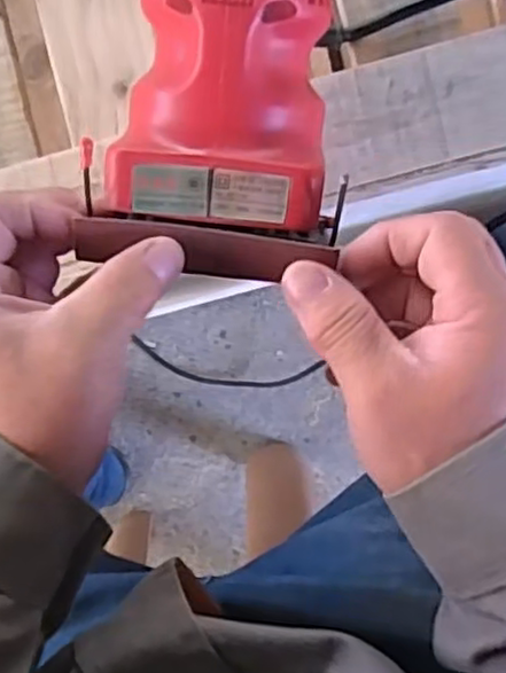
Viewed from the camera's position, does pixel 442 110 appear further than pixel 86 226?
Yes

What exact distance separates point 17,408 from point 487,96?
0.291 meters

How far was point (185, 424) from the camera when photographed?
98.6cm

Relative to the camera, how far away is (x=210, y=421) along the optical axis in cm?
98.2

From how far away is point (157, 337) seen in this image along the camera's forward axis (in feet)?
3.211

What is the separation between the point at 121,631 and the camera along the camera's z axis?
33.6cm

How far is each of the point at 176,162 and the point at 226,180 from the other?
22mm

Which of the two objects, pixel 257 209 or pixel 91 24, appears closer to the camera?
pixel 257 209

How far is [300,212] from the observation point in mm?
322

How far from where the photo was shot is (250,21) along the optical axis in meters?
0.308

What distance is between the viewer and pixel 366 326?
0.300 m

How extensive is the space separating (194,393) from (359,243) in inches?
26.99

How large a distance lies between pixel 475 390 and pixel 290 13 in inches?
6.51

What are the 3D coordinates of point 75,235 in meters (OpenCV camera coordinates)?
(-0.076, -0.042, 0.323)

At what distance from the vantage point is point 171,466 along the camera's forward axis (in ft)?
3.244

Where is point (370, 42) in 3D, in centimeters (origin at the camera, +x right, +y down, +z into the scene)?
(6.3, -16.0, 43.6)

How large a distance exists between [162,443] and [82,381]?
70.3 cm

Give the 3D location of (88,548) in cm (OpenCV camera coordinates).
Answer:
(-7.8, 10.1, 35.5)

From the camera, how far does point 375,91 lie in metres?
0.420

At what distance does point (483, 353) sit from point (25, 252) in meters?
0.205

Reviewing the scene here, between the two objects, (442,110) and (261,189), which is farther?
(442,110)
